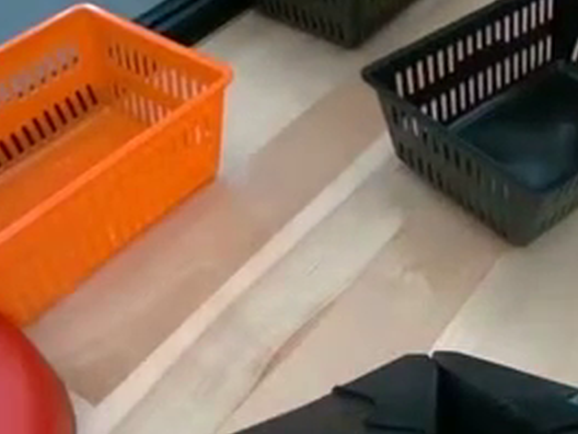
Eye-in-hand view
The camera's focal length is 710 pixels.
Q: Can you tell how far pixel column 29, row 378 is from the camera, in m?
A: Estimated at 0.264 metres.
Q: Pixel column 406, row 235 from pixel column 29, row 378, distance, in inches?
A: That's roughly 6.7 inches.
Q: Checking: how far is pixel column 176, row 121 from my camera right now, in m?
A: It's roughly 0.315 metres from the lens.
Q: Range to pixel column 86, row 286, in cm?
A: The depth is 32.3 centimetres.
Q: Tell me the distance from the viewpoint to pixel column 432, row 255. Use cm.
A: About 32.1 centimetres from the camera.
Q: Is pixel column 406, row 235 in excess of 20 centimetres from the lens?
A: Yes
